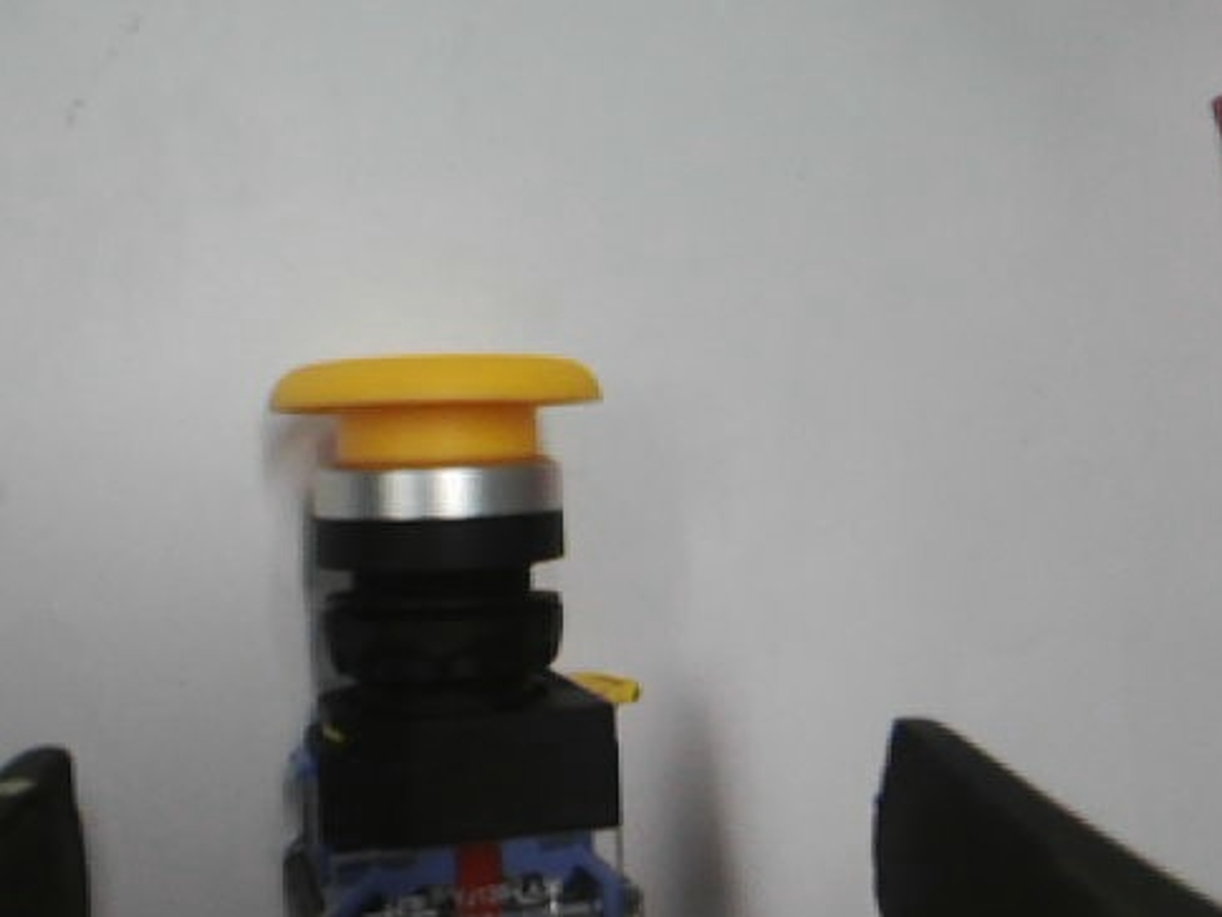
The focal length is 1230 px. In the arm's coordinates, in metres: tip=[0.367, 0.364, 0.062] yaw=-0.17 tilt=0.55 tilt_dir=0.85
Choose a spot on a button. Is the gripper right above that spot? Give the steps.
Button: at (453, 751)
Going straight down, the gripper lands at: (484, 822)
Gap right in the image ≈ -0.003 m
Gap up in the image ≈ 0.008 m
Image right, in the arm's axes = (cos(yaw), sin(yaw)) = (cos(-0.17), sin(-0.17)) = (0.986, -0.169)
Image up, in the arm's axes = (-sin(yaw), cos(yaw)) = (0.169, 0.986)
Move = gap right × image right + gap up × image up = -0.003 × (0.986, -0.169) + 0.008 × (0.169, 0.986) = (-0.002, 0.008) m
Goal = tip + move = (0.367, 0.364) + (-0.002, 0.008) = (0.365, 0.372) m
Length of the move = √((-0.002)² + 0.008²) = 0.008 m
Lined up (within 0.02 m)? 0.008 < 0.02, so yes
